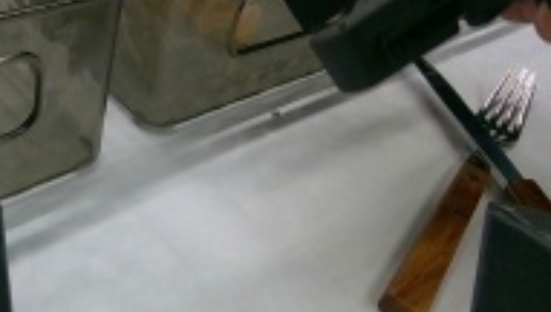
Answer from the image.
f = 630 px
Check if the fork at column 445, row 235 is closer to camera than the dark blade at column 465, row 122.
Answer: Yes.
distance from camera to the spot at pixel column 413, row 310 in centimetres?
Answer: 22.2 cm.
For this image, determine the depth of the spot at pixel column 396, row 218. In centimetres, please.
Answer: 27.0 cm.
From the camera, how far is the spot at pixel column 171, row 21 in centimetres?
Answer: 23.0 cm.
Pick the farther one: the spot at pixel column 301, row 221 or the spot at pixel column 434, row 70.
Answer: The spot at pixel column 434, row 70.
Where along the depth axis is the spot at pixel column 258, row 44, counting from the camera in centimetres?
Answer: 28.3 cm.
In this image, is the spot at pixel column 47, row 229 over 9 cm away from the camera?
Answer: Yes.
